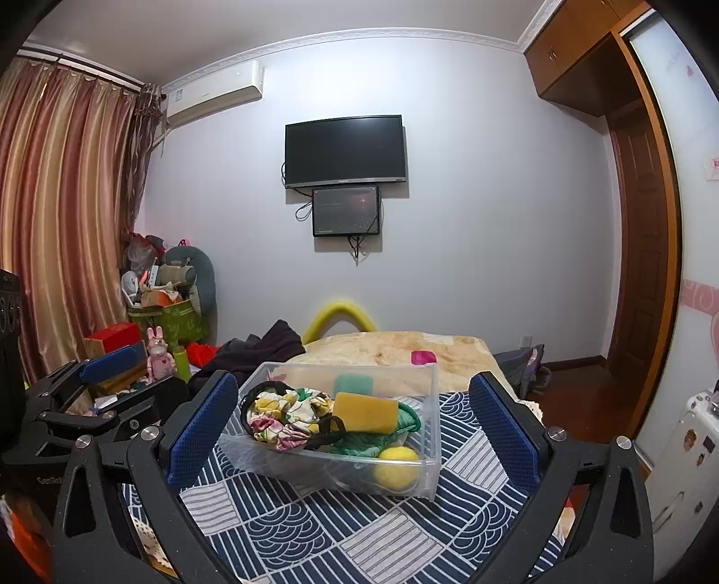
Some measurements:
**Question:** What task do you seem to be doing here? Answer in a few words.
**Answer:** Moving a box of small items

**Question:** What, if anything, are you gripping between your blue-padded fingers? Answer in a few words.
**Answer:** Apparently the clear plastic box

**Question:** Is the point at 280,146 more than 80 cm from where the picture was taken?
**Answer:** Yes.

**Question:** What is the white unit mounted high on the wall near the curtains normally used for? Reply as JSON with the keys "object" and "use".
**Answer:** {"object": "air conditioner", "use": "cooling or heating the room"}

**Question:** How far is the yellow sponge seen at 366,411 from where the picture was taken, in cm? A rough figure will do.
**Answer:** 26 cm.

**Question:** So which is further, the green sponge seen at 352,384 or the blue patterned cloth seen at 336,530?
**Answer:** The green sponge.

**Question:** Could you estimate how far the yellow ball seen at 398,471 is from the camera, in cm? A rough figure will do.
**Answer:** 21 cm.

